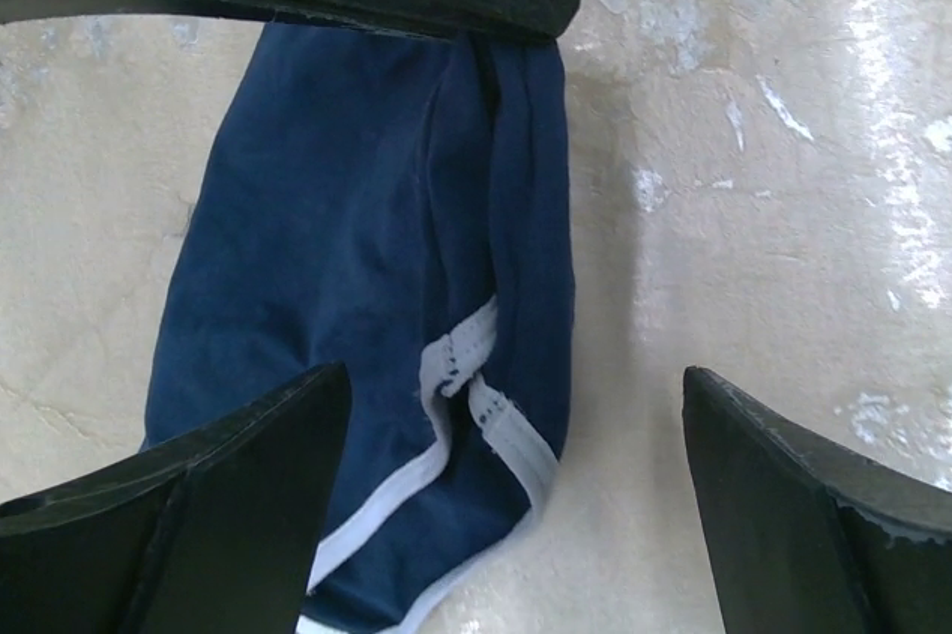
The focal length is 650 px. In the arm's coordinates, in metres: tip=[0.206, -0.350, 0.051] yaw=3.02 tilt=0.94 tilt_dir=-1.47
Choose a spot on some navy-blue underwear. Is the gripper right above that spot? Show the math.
Navy-blue underwear: at (368, 245)
Going straight down, the gripper lands at: (514, 383)
Gap right in the image: about -0.054 m
Gap up in the image: about 0.036 m
Image right, in the arm's axes = (cos(yaw), sin(yaw)) = (cos(3.02), sin(3.02)) = (-0.993, 0.121)
Image up, in the arm's axes = (-sin(yaw), cos(yaw)) = (-0.121, -0.993)
Move = gap right * image right + gap up * image up = -0.054 * (-0.993, 0.121) + 0.036 * (-0.121, -0.993) = (0.049, -0.042) m
New position = tip + move = (0.206, -0.350) + (0.049, -0.042) = (0.255, -0.392) m
Length of the move = sqrt(0.049^2 + (-0.042)^2) = 0.065 m
Lined up (within 0.02 m)? 0.065 >= 0.02, so no
